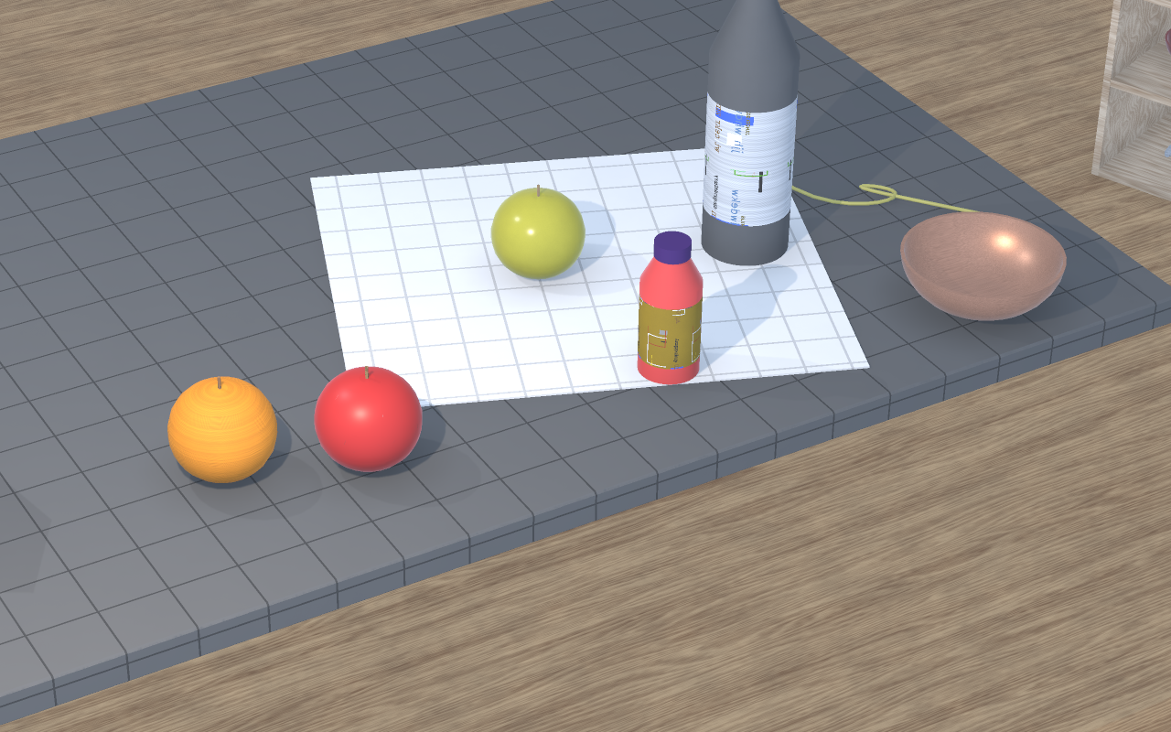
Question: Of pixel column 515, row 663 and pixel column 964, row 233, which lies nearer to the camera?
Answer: Pixel column 964, row 233

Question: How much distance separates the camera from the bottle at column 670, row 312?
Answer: Around 2.27 m

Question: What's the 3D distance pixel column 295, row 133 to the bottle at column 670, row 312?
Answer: Around 0.54 m

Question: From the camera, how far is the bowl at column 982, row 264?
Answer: Around 2.46 m

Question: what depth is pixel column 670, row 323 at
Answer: Around 2.28 m

